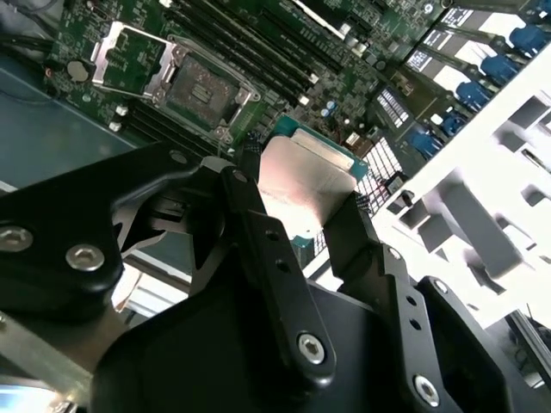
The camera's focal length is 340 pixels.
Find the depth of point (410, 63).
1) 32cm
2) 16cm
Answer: 1) 32cm
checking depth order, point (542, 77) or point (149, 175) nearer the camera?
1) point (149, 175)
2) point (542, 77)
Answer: 1) point (149, 175)
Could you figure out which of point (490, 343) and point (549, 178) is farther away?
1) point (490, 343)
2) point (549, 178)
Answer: 2) point (549, 178)
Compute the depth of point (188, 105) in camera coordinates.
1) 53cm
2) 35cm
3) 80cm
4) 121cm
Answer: 2) 35cm
